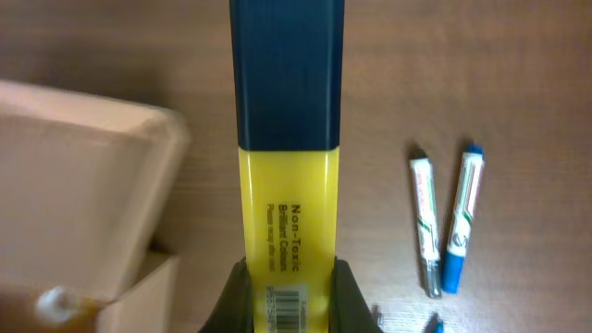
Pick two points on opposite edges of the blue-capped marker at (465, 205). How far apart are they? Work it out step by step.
Real span: about 14.1 cm
Edge pixels: (450, 293), (476, 145)
Span in the image = sqrt((476 - 450)^2 + (293 - 145)^2) = 150 px
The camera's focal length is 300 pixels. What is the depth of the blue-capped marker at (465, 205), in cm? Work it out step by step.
Distance from the camera = focal length * real span / span in the image = 300 * 14.1 / 150 = 28.2 cm
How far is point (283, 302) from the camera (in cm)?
7.8
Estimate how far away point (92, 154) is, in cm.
26.0
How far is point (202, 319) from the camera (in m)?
0.306
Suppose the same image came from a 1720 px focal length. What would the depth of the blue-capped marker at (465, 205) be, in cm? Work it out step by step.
Distance from the camera = focal length * real span / span in the image = 1720 * 14.1 / 150 = 161.7 cm
